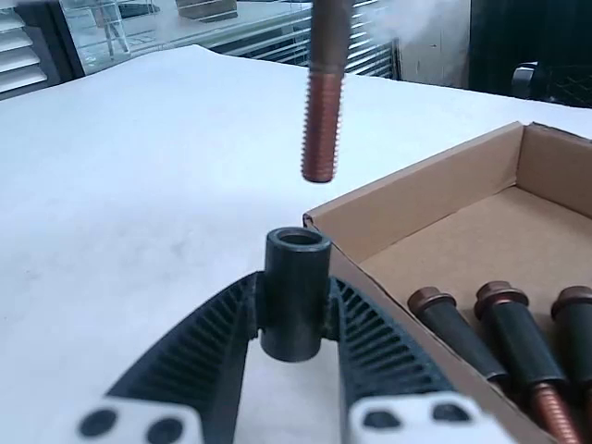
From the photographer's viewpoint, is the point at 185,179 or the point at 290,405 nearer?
the point at 290,405

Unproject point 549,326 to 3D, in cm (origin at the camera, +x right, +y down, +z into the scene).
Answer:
(10.5, 4.5, 18.2)

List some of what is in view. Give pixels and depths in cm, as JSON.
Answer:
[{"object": "sleeve", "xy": [298, 291], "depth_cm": 11.6}]

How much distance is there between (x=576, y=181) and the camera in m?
0.239

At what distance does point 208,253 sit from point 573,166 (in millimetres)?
209

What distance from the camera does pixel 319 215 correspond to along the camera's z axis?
19.5 cm

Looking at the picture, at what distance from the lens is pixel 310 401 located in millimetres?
155

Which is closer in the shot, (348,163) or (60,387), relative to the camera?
(60,387)

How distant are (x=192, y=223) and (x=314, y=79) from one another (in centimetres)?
16.5

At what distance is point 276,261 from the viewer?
11.6cm

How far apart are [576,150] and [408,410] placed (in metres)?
0.216

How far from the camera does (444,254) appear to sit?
0.740ft

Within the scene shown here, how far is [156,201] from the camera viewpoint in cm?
26.7

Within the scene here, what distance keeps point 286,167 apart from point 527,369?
196 mm

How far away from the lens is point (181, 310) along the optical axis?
0.632 ft

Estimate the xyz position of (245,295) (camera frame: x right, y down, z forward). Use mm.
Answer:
(-17, 20, 113)

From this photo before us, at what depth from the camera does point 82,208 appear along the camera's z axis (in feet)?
0.864

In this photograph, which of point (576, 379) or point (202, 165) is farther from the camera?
point (202, 165)
